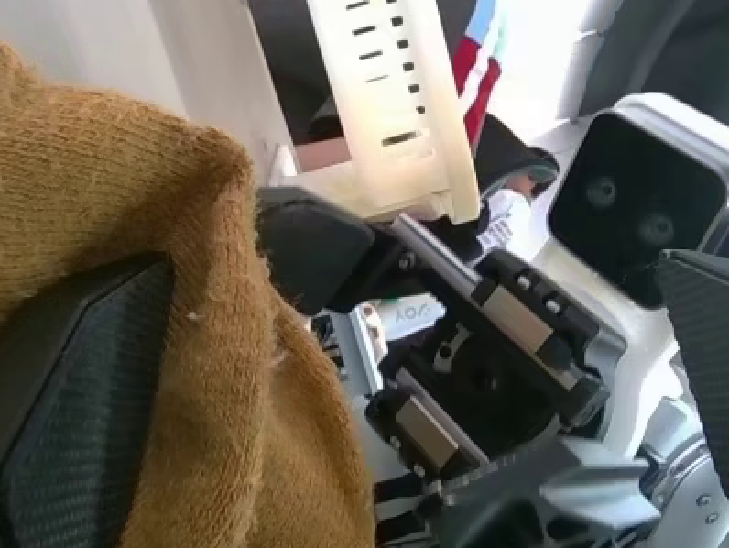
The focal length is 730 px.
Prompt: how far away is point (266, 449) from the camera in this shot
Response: 109mm

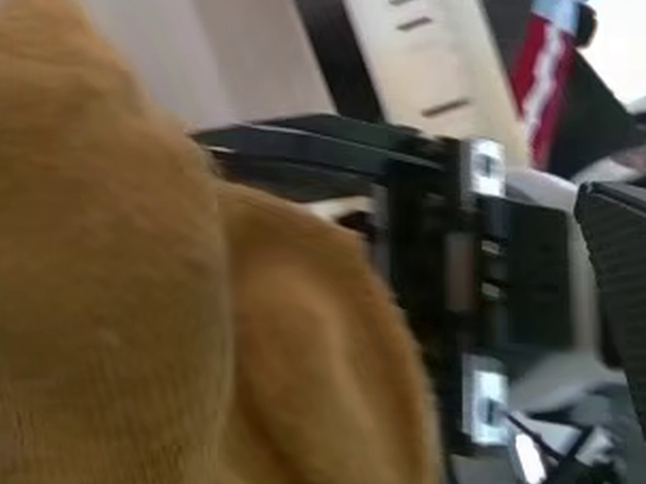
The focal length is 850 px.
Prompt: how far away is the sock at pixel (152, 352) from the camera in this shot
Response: 81mm

